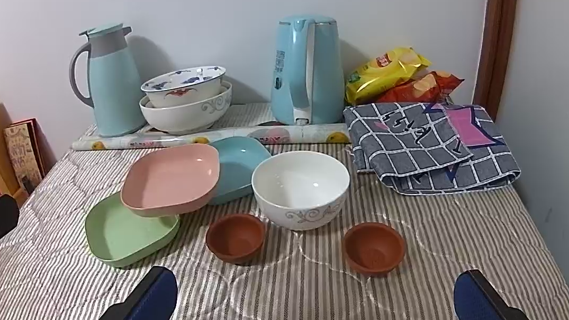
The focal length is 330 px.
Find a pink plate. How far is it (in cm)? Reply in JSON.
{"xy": [172, 180], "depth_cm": 45.0}
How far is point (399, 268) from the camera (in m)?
0.369
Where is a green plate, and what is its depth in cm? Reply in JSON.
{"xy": [119, 237], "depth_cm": 39.8}
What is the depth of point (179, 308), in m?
0.320
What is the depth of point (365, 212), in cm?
44.5
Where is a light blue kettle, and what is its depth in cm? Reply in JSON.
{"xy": [308, 87], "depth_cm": 55.8}
